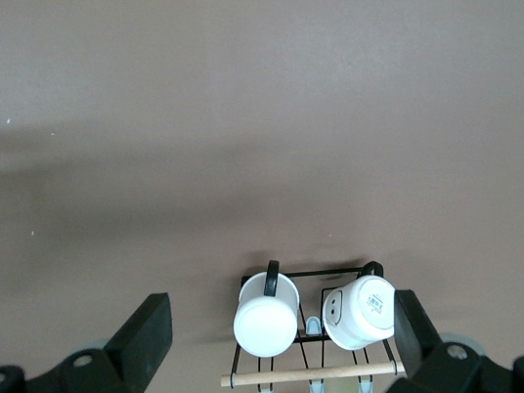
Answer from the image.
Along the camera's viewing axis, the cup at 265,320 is 50.8 centimeters out.
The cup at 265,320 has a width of 8.0 centimeters.
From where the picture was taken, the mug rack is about 53.2 centimeters away.
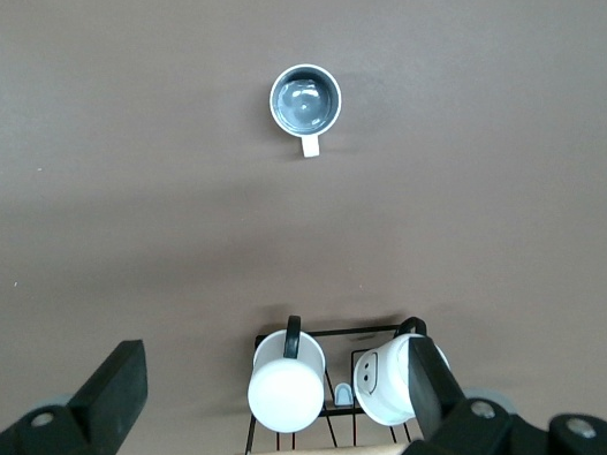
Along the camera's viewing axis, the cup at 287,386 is 50.0 centimeters out.
